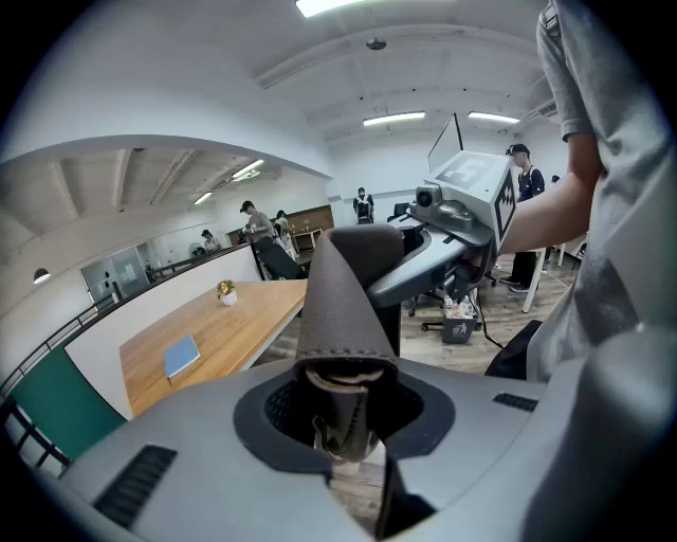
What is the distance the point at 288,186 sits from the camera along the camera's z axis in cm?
490.1

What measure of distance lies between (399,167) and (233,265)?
172.73 inches

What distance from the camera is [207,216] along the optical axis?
5.63 m

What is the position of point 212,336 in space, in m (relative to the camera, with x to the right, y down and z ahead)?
(-0.538, 0.275, 0.552)

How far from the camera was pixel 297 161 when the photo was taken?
2.57 meters

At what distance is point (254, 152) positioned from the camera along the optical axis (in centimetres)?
173.1

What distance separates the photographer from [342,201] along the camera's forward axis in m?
4.59

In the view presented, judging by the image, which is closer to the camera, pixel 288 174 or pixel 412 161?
pixel 412 161

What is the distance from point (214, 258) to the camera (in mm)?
1240

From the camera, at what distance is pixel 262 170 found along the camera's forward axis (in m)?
4.19

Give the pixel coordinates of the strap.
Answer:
[349,308]

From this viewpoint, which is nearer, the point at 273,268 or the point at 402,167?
the point at 273,268

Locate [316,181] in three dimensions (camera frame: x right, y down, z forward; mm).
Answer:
(-672, -2853, 4624)

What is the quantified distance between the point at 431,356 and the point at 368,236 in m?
1.37

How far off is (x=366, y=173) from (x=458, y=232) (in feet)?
15.54

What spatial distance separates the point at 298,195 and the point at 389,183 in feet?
9.49

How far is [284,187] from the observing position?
16.221ft
